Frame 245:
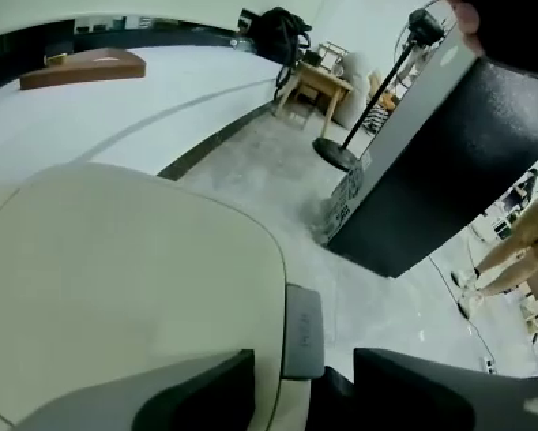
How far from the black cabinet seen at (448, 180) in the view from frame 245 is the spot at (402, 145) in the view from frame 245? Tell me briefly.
Around 176 millimeters.
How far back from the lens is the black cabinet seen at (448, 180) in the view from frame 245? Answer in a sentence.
It's roughly 470 millimeters from the lens.
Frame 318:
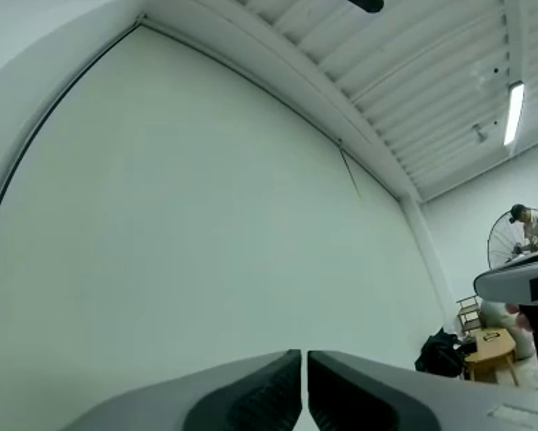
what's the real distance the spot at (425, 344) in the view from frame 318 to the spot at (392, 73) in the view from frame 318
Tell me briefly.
Straight line: 2321 millimeters.
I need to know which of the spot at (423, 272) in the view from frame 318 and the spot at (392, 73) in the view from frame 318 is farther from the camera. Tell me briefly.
The spot at (423, 272) in the view from frame 318.
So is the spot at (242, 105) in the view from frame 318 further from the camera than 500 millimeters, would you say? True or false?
true
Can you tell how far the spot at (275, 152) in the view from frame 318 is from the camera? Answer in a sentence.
The depth is 971 millimeters.
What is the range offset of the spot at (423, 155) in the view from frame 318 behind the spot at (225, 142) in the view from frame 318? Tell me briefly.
by 1641 millimeters
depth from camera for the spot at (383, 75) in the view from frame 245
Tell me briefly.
About 2093 millimeters from the camera.
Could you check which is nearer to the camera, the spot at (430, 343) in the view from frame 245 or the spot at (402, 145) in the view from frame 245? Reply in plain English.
Going with the spot at (402, 145) in the view from frame 245.
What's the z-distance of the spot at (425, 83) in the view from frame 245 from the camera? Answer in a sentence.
It's roughly 508 millimeters from the lens.
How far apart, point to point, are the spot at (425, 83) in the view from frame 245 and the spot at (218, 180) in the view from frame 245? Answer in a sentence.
It's about 819 millimeters.
